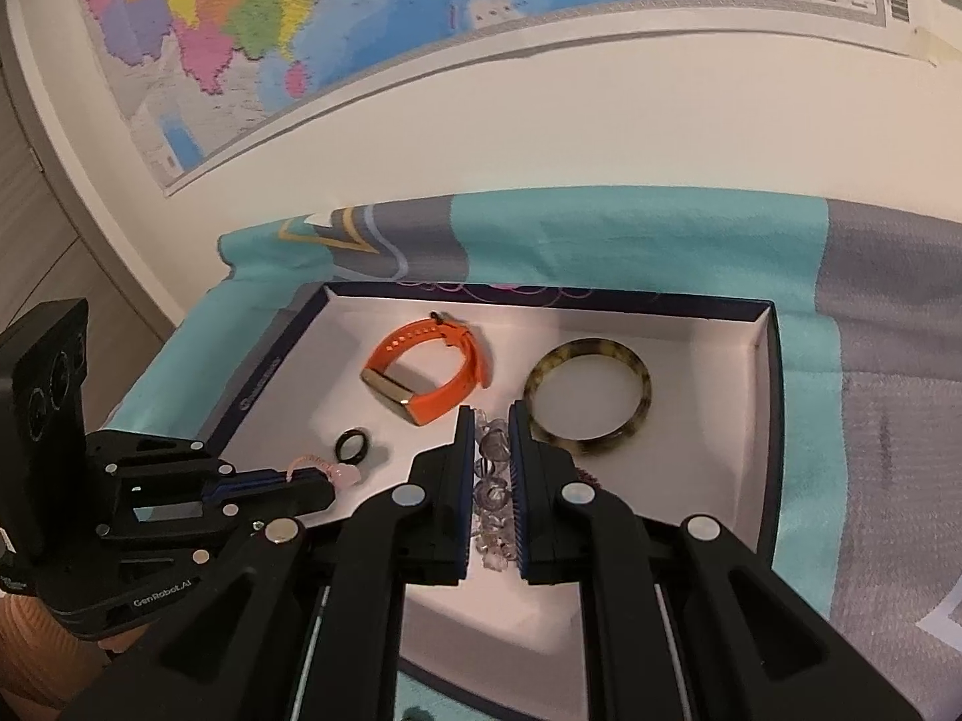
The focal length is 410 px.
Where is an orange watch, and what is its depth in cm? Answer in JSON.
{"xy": [417, 407], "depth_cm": 19.6}
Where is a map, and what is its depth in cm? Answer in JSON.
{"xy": [258, 18], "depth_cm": 23.0}
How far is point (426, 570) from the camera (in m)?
0.065
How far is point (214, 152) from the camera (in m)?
0.393
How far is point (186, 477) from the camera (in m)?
0.138
